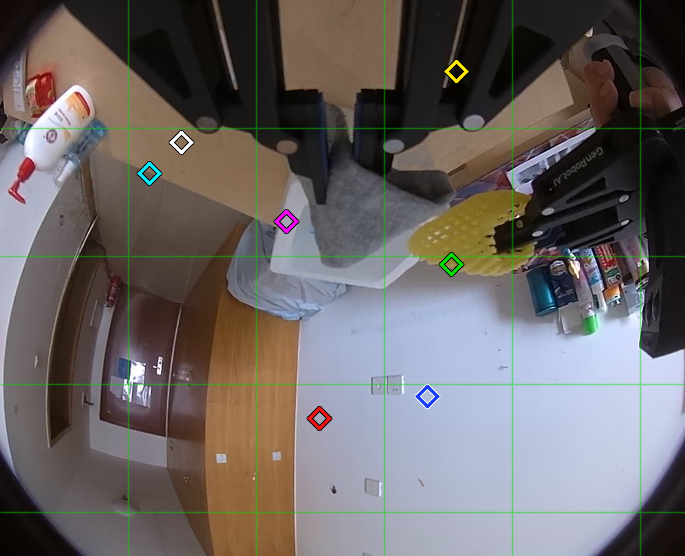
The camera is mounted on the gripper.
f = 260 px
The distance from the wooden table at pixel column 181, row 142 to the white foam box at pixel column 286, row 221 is 10.0 in.
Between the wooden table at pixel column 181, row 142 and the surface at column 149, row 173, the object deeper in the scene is the surface at column 149, row 173.
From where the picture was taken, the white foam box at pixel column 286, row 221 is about 9.9 in away.
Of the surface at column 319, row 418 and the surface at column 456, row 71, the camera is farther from the surface at column 319, row 418.
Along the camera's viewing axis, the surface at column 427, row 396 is 35.7 in out.
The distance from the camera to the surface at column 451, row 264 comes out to 6.0 in.
